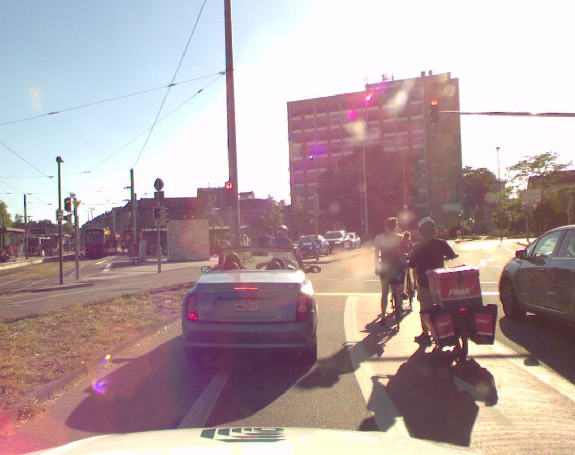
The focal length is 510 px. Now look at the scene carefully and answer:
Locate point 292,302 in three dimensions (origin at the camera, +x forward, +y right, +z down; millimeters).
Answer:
(5909, 11, 856)

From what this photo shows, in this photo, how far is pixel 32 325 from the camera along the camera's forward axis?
313 inches

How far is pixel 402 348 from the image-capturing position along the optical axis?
7003 mm

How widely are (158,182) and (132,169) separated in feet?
50.3

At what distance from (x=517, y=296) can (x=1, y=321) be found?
911 cm

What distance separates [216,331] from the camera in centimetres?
577

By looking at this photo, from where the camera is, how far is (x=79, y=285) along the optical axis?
58.3ft

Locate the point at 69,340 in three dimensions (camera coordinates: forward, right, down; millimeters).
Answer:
(6638, -3022, 1522)

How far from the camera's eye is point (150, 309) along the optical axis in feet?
31.9

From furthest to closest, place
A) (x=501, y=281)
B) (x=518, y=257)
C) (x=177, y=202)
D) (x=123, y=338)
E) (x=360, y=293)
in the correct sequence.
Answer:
1. (x=177, y=202)
2. (x=360, y=293)
3. (x=501, y=281)
4. (x=518, y=257)
5. (x=123, y=338)

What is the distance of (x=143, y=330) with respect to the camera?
7674 millimetres

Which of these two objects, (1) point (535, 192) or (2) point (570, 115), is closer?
(2) point (570, 115)

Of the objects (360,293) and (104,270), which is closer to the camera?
(360,293)

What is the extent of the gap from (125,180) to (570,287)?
3378cm

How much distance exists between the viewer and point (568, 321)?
739 cm

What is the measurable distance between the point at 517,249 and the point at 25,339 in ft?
25.8

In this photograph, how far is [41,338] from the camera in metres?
6.91

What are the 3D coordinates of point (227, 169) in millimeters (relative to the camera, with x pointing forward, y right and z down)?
(16520, -2075, -1879)

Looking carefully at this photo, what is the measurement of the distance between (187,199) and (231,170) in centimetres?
5655

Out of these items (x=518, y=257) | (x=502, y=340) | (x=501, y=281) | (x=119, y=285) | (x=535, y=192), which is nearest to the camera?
(x=502, y=340)

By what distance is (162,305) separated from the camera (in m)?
10.2

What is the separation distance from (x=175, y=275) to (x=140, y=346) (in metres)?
15.4

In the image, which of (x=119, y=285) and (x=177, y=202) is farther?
(x=177, y=202)
